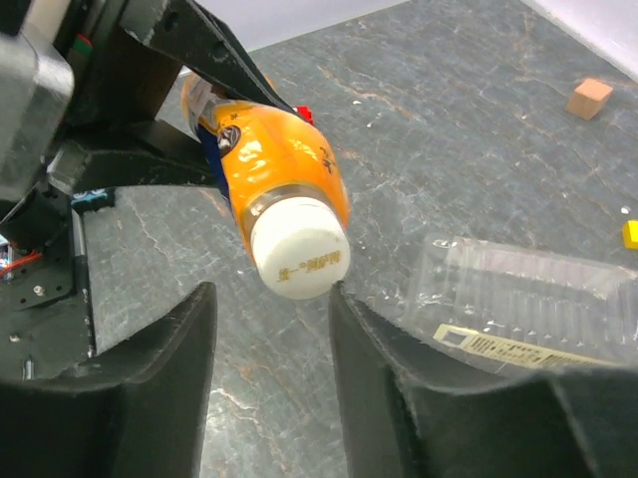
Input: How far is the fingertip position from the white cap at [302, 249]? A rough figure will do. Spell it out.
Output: twenty-five millimetres
